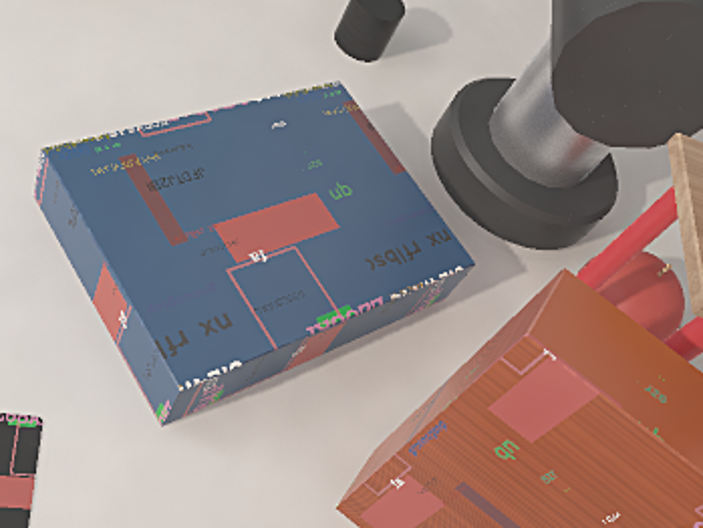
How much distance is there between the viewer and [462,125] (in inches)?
21.74

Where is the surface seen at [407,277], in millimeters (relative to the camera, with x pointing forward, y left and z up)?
(457, -29, -7)

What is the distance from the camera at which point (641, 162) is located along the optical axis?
66.6cm

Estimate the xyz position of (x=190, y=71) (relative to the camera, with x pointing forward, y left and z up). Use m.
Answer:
(0.537, 0.101, 0.120)

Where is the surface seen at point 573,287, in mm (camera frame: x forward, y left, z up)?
(305, -77, -8)

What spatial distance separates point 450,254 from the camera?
0.478 metres

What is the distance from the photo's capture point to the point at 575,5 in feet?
1.521

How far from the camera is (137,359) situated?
15.64 inches

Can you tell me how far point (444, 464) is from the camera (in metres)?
0.347

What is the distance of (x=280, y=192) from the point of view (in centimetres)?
45.6

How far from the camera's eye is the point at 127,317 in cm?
39.1

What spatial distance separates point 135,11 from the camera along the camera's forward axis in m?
0.549
